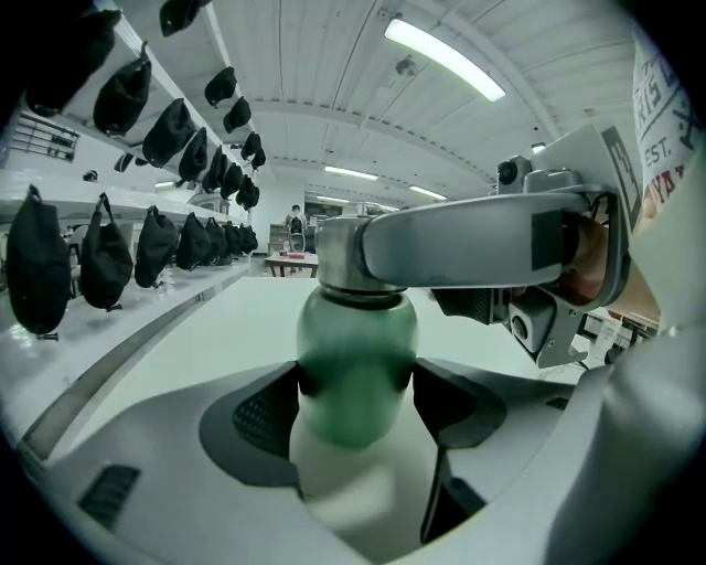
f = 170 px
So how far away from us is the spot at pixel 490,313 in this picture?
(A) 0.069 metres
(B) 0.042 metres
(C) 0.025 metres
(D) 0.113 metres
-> (D) 0.113 metres
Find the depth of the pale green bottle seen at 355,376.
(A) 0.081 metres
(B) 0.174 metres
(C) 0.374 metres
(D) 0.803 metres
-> (A) 0.081 metres
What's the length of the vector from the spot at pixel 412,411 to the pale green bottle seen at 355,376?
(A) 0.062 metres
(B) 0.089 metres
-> (B) 0.089 metres
